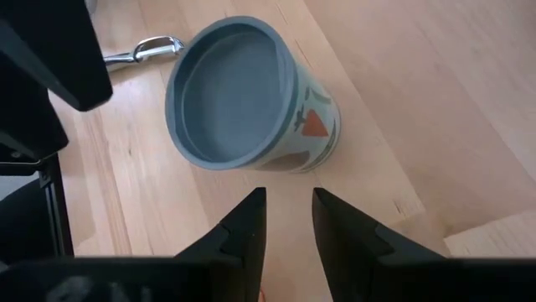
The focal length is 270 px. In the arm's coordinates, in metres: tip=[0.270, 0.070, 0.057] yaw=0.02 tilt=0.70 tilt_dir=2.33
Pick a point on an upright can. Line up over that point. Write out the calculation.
Upright can: pixel (251, 100)
Going straight down, the gripper lands at: (339, 194)
Offset right in the picture ≈ -0.014 m
Offset up in the picture ≈ 0.039 m
Picture right, in the arm's axes = (cos(yaw), sin(yaw)) = (cos(0.02), sin(0.02)) = (1.000, 0.020)
Picture up, in the arm's axes = (-sin(yaw), cos(yaw)) = (-0.020, 1.000)
Move = offset right · picture right + offset up · picture up = -0.014 · (1.000, 0.020) + 0.039 · (-0.020, 1.000) = (-0.015, 0.039) m
Goal = tip + move = (0.270, 0.070) + (-0.015, 0.039) = (0.255, 0.109) m
Length of the move = √((-0.015)² + 0.039²) = 0.042 m
Lined up before the move (within 0.02 m)? 0.042 ≥ 0.02, so no
